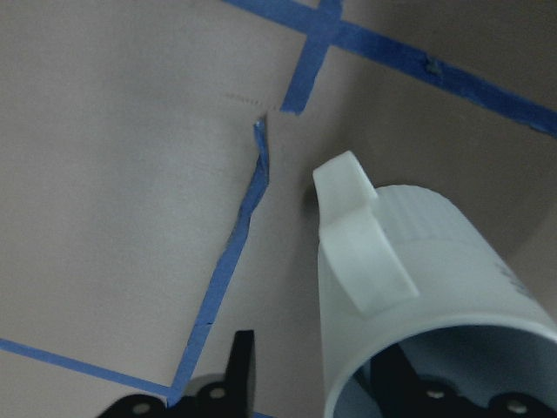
Depth comparison of pixel (143, 389) and pixel (61, 95): the farther is pixel (143, 389).
Depth comparison of pixel (473, 23) and pixel (466, 312): the farther is pixel (473, 23).
A string stretched from pixel (466, 312) to pixel (65, 142) would measure 181 mm.
From pixel (143, 389) to pixel (461, 98) it is 255 mm.
The distance between the lens and pixel (214, 124) is 184 mm.
The range from the camera to pixel (65, 142) is 189 mm.
